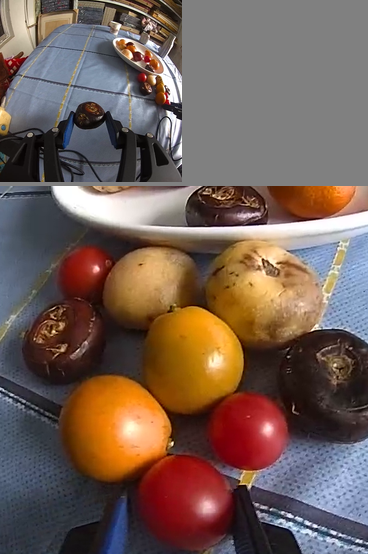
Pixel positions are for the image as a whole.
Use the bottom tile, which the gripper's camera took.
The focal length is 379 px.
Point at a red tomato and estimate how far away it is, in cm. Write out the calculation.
Position in the image: (184, 501)
Edge pixels: (148, 470), (223, 535)
Size in the image = √((223 - 148)² + (535 - 470)²) = 99 px
Physical size ≈ 3.0 cm
Distance = focal length · physical size / size in the image = 379 · 3.0 / 99 = 11.5 cm
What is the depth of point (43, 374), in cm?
15.9
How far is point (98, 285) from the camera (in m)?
0.171
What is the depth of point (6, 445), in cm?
16.0
